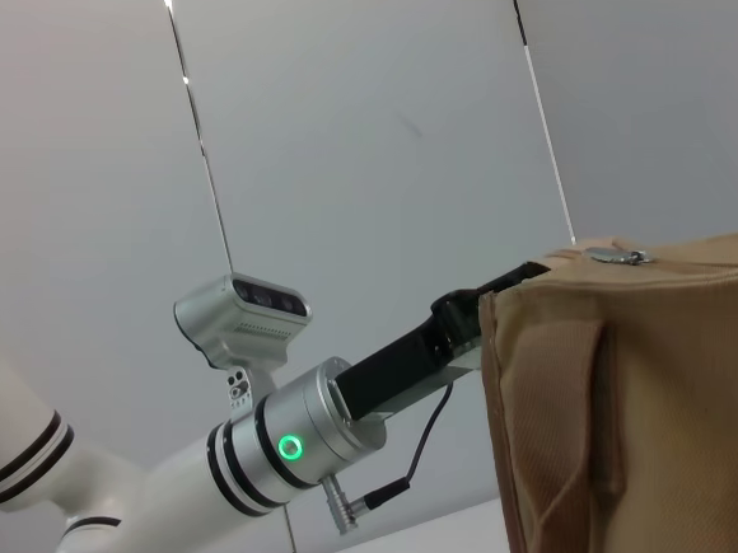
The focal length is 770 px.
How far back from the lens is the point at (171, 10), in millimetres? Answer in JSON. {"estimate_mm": 811}
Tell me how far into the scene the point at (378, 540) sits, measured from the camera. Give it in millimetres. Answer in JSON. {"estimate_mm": 806}
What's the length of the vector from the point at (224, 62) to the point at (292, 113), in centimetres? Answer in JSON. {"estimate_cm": 8.7}
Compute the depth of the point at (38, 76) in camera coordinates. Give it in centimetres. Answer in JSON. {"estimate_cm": 77.7}
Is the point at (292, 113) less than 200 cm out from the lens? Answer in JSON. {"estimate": true}
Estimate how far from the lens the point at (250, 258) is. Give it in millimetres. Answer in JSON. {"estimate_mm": 807}
